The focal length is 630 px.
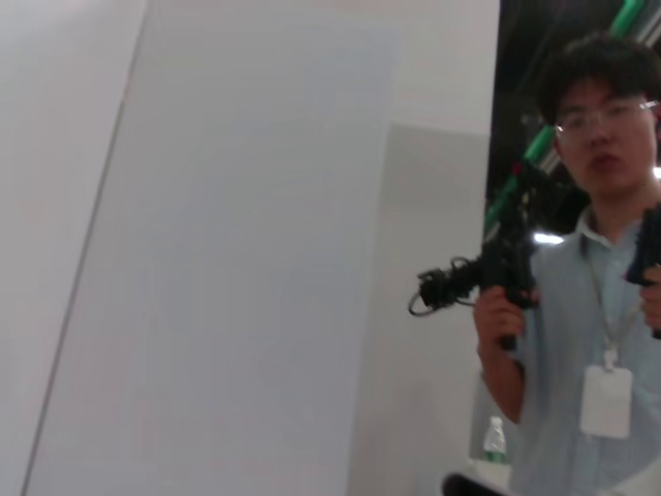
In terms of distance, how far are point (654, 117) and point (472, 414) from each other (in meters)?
0.955

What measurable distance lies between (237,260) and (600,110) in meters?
0.577

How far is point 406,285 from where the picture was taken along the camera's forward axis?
168.2cm

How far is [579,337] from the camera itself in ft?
3.156

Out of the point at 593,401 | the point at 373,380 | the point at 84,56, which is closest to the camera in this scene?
the point at 84,56

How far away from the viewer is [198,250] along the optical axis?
0.816m

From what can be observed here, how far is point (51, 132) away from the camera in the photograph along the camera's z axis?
2.202 ft

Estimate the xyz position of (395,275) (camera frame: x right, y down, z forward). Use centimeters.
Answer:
(19.1, 6.6, 168.3)

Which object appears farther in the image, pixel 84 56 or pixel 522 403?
pixel 522 403

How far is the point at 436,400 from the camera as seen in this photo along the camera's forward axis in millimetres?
1642

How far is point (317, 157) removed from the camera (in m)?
0.860

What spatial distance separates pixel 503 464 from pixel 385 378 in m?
0.380

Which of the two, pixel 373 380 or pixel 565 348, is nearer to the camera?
pixel 565 348

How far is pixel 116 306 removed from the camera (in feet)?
2.595

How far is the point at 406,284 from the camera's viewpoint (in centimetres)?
168.3

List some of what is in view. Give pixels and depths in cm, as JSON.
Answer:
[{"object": "person", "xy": [589, 269], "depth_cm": 98.5}]

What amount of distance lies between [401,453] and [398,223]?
1.956 feet

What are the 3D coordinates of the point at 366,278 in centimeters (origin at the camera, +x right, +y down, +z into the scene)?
(5.7, 3.7, 83.9)
